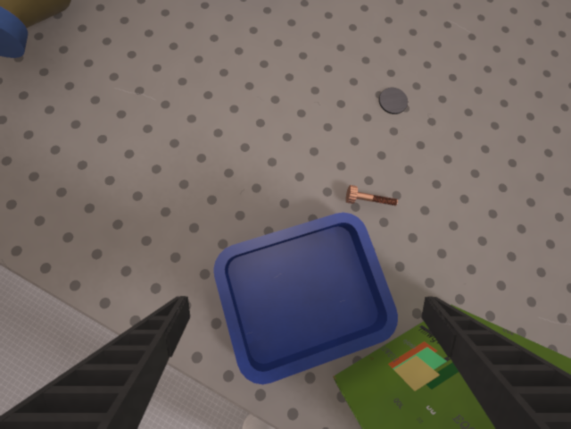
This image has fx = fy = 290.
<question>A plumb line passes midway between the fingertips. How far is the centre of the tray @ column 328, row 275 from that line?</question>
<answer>Approx. 0.6 cm.</answer>
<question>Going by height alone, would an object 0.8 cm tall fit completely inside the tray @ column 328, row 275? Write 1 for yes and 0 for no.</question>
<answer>1</answer>
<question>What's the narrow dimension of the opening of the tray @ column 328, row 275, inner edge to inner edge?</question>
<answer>Approx. 6.3 cm.</answer>
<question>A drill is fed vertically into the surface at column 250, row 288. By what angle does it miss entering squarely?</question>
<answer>Approx. 0°.</answer>
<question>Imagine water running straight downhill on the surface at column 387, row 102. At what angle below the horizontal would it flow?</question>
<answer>Approx. 0°.</answer>
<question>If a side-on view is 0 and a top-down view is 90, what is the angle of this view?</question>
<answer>Approx. 77°.</answer>
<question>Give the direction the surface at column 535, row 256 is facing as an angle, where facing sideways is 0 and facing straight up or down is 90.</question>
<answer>Approx. 90°.</answer>
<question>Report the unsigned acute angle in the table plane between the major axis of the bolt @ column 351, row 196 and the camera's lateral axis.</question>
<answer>Approx. 10°.</answer>
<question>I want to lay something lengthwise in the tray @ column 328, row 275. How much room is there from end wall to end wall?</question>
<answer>Approx. 8.0 cm.</answer>
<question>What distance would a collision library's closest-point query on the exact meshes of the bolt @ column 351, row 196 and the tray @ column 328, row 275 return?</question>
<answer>Approx. 1.1 cm.</answer>
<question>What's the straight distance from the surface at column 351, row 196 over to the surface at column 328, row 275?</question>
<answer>Approx. 5.2 cm.</answer>
